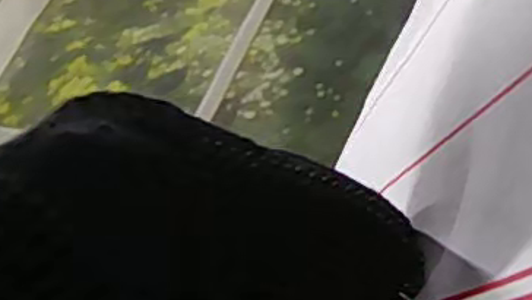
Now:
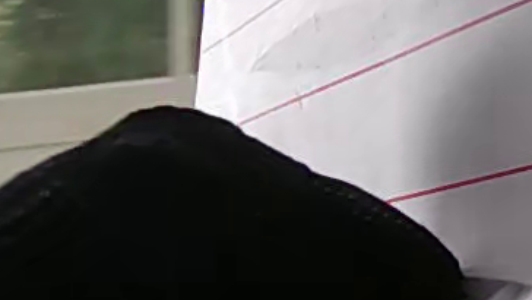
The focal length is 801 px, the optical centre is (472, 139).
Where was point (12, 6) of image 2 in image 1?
[292, 75]
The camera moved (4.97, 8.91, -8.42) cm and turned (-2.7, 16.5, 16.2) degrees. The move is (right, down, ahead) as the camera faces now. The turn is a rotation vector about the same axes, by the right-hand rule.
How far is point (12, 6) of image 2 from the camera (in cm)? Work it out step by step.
Match in image 1: (292, 75)
Lens distortion: small
With the camera's turn undone = (292, 75) rotated by (2.7, -16.5, -16.2) degrees = (9, 122)
Parallax in y = 122 - 6 = 116 px
Pixels from centre = 122 - 139 = -17 px
Depth = (focal length * move down - pixels from centre * move ahead) / parallax = (801 * 8.91 - (-17) * (-8.42)) / 116 = (7136.91 - 143.14) / 116 = 6993.77 / 116 = 60.3 cm
